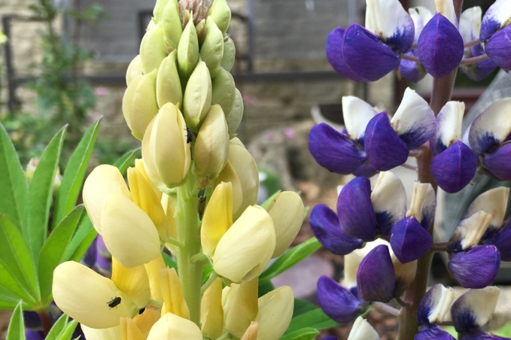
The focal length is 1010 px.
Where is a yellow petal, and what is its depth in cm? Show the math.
Location: (89, 296)
Edge pixels: (53, 275), (128, 317)
Apparent size = sqrt((128 - 53)^2 + (317 - 275)^2) = 86 px
Actual size: about 1.8 cm
Depth = focal length * actual size / apparent size = 1010 * 1.8 / 86 = 21.1 cm
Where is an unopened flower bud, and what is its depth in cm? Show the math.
Location: (166, 148)
Edge pixels: (166, 186), (168, 102)
Apparent size = sqrt((168 - 166)^2 + (186 - 102)^2) = 84 px
Actual size: about 1.7 cm
Depth = focal length * actual size / apparent size = 1010 * 1.7 / 84 = 20.4 cm
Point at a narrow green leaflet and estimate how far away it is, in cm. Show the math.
Location: (42, 192)
Edge pixels: (34, 260), (63, 128)
Apparent size = sqrt((63 - 34)^2 + (260 - 128)^2) = 135 px
Actual size: about 4.0 cm
Depth = focal length * actual size / apparent size = 1010 * 4.0 / 135 = 29.9 cm
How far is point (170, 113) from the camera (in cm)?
20.7
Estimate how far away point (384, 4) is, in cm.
26.7
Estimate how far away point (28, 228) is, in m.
0.30
